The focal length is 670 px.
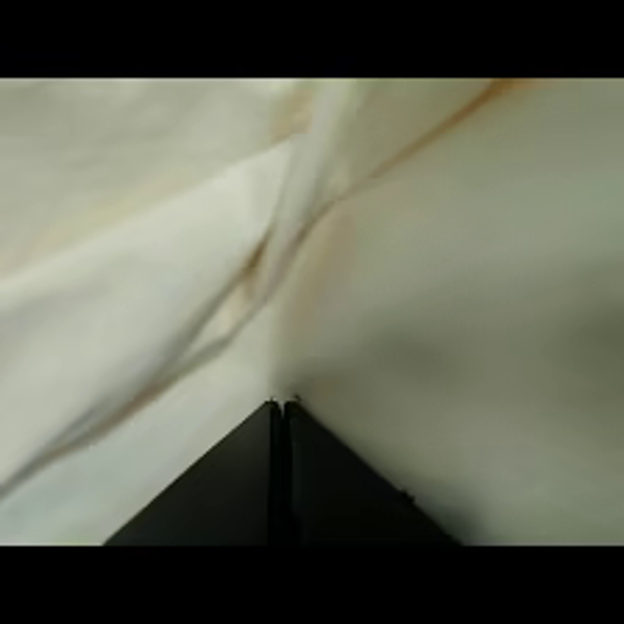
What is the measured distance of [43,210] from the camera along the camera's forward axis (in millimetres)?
145

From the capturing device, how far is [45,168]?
0.142 m
